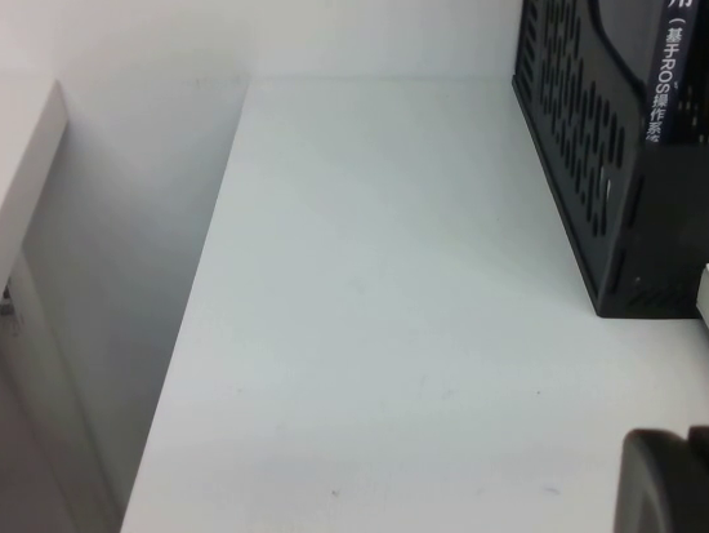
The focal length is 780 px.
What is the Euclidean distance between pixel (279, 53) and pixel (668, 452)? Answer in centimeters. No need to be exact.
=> Approx. 51 centimeters
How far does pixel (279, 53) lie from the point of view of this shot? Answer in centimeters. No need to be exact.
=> Approx. 57 centimeters
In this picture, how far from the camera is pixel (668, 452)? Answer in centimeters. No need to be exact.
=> Approx. 10 centimeters
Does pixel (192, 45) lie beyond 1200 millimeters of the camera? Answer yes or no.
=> No
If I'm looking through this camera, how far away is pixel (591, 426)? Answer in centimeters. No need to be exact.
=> Approx. 33 centimeters
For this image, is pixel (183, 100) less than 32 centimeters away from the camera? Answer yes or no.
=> No
